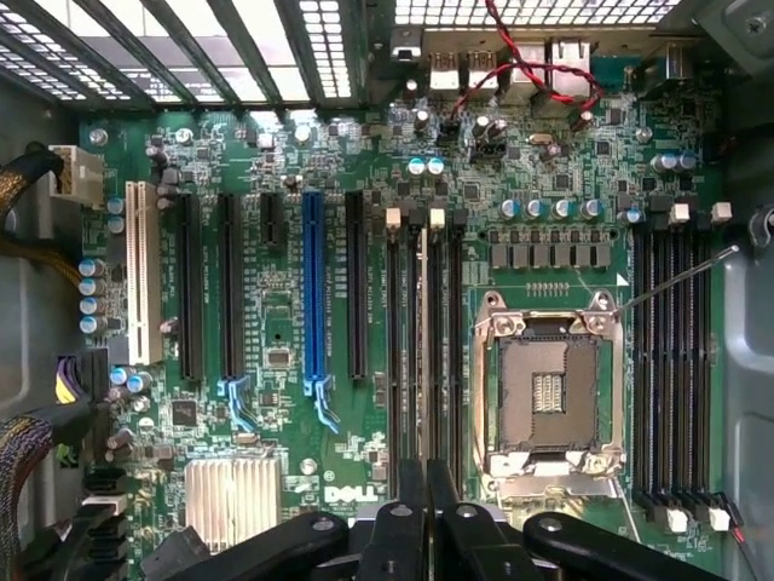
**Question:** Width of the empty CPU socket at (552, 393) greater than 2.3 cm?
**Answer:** yes

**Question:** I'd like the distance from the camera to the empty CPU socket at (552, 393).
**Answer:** 24.0 cm

